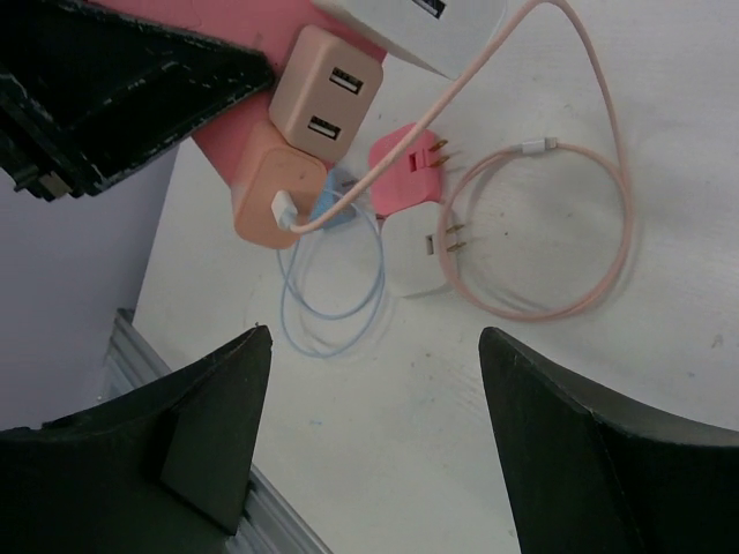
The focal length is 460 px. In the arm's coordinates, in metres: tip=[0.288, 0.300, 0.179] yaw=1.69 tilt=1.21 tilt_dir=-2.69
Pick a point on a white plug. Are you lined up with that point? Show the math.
White plug: at (413, 274)
Spot straight below the gripper: (553, 357)
Gap right in the image ≈ -0.088 m
Gap up in the image ≈ 0.061 m
Image right, in the arm's axes = (cos(yaw), sin(yaw)) = (cos(1.69), sin(1.69)) = (-0.119, 0.993)
Image up, in the arm's axes = (-sin(yaw), cos(yaw)) = (-0.993, -0.119)
Move = gap right × image right + gap up × image up = -0.088 × (-0.119, 0.993) + 0.061 × (-0.993, -0.119) = (-0.050, -0.095) m
New position = tip + move = (0.288, 0.300) + (-0.050, -0.095) = (0.238, 0.205) m
Length of the move = √((-0.050)² + (-0.095)²) = 0.107 m
Lined up (within 0.02 m)? 0.107 ≥ 0.02, so no
